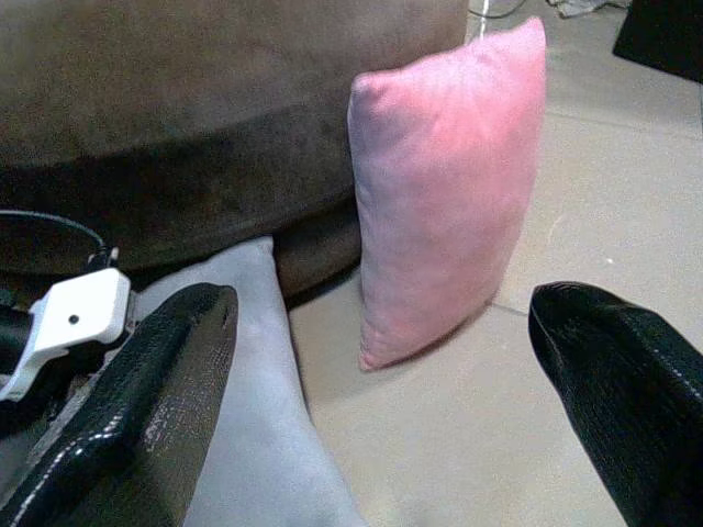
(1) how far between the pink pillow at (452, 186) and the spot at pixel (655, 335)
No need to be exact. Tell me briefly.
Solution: The distance from the pink pillow at (452, 186) to the spot at pixel (655, 335) is 0.36 m.
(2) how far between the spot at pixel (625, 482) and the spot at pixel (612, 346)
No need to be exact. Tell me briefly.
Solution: The distance from the spot at pixel (625, 482) to the spot at pixel (612, 346) is 0.02 m.
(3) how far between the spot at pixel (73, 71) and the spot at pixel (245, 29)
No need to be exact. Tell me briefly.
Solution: The distance from the spot at pixel (73, 71) to the spot at pixel (245, 29) is 0.15 m.
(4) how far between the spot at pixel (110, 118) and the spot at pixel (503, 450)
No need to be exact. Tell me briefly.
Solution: The distance from the spot at pixel (110, 118) to the spot at pixel (503, 450) is 0.54 m.
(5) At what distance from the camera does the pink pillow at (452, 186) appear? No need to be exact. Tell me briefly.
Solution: In this image, the depth of the pink pillow at (452, 186) is roughly 0.42 m.
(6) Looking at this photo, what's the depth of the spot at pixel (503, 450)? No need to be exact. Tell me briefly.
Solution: From the lens, the spot at pixel (503, 450) is about 0.54 m away.
